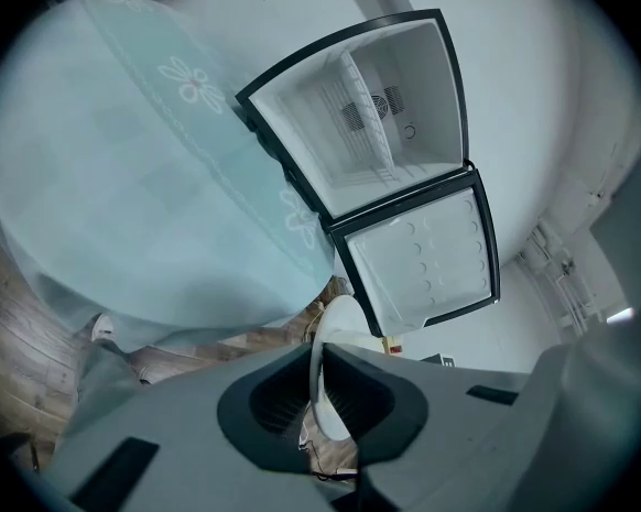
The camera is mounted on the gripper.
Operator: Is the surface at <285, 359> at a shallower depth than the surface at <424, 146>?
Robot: yes
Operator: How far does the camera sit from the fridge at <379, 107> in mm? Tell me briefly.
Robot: Roughly 394 mm from the viewpoint.
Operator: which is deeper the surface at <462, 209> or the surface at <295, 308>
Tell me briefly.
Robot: The surface at <462, 209>, I'd say.
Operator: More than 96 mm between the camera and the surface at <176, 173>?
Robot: yes
